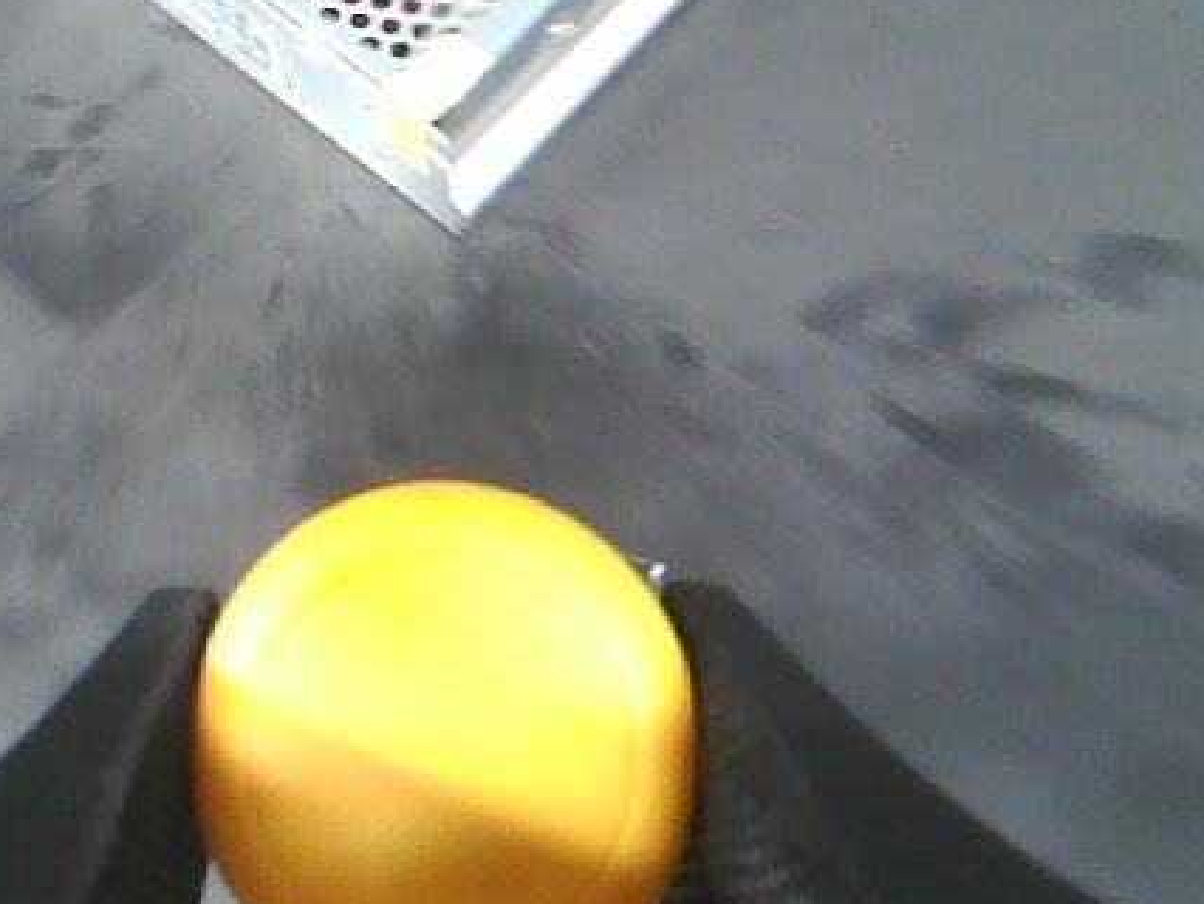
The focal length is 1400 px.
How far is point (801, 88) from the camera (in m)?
0.33
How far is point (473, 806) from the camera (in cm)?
10.0
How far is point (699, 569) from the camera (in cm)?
28.1
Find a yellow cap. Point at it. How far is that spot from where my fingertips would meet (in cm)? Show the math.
Where the fingertips would meet: pixel (436, 692), depth ≈ 12.0 cm
Yellow cap: pixel (447, 713), depth ≈ 10.2 cm
Forward = object depth - fingertip depth = 10.2 - 12.0 = -1.8 cm
Right of the fingertips ≈ 0.1 cm
Down from the fingertips ≈ -0.3 cm
Distance = √(forward² + right² + down²) = √((-1.8)² + 0.1² + (-0.3)²) = 1.8 cm
